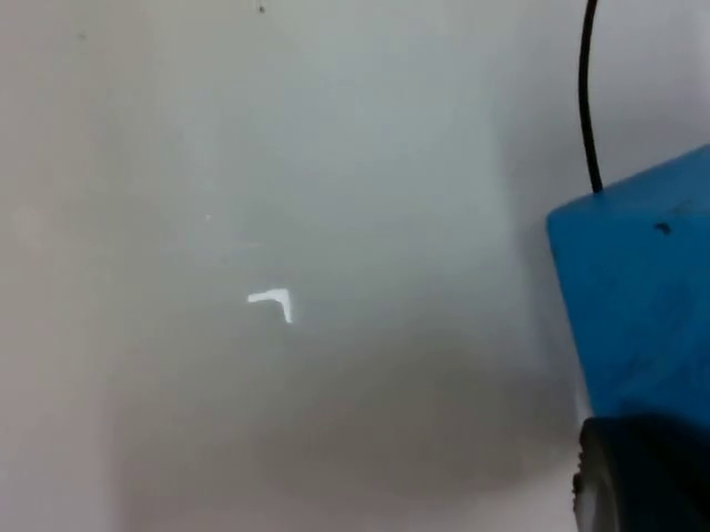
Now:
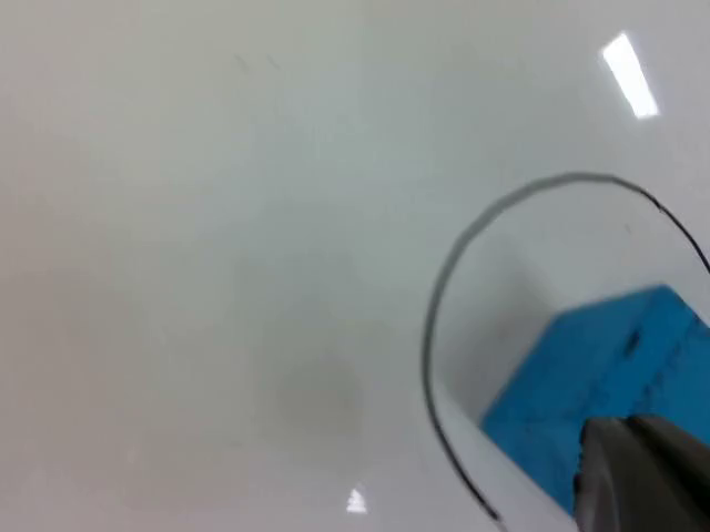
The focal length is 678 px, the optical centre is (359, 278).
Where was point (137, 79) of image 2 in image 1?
out of view
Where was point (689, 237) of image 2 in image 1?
out of view
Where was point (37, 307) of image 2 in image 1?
out of view
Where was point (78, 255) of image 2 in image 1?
out of view
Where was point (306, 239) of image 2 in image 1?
out of view
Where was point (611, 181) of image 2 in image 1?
out of view
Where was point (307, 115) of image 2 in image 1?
out of view
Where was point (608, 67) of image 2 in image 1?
out of view
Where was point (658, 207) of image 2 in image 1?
out of view
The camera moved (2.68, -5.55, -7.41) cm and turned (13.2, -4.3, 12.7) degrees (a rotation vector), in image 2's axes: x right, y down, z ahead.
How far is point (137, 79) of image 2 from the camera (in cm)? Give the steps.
Match in image 1: out of view, so can't triangulate
Depth by eye: about 22.0 cm
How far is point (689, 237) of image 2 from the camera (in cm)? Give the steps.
Match in image 1: out of view, so can't triangulate
Depth by eye: about 27.9 cm
